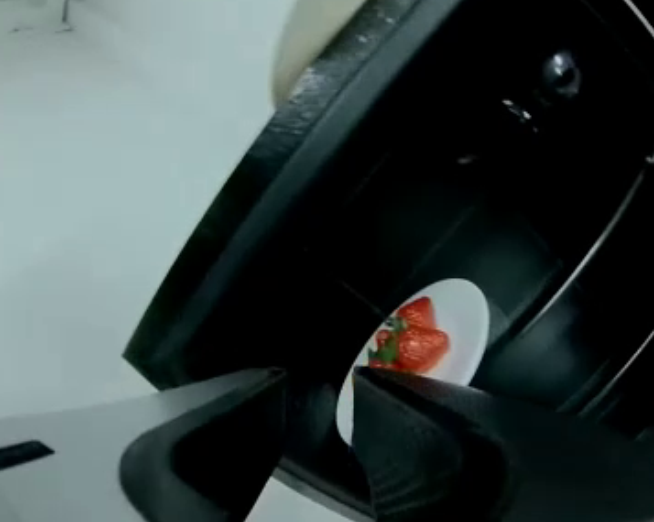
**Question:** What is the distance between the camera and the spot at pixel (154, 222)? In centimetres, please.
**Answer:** Somewhere near 65.5 centimetres.

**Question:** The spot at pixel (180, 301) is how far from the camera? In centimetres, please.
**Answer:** 15.0 centimetres.

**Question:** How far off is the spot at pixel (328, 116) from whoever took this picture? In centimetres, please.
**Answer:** Somewhere near 11.3 centimetres.

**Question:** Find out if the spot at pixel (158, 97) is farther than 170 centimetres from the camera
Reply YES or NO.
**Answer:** NO

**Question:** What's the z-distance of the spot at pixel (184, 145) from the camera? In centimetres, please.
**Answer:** Depth: 85.1 centimetres.

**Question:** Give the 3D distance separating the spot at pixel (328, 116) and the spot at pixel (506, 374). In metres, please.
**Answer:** About 0.577 metres, straight-line.

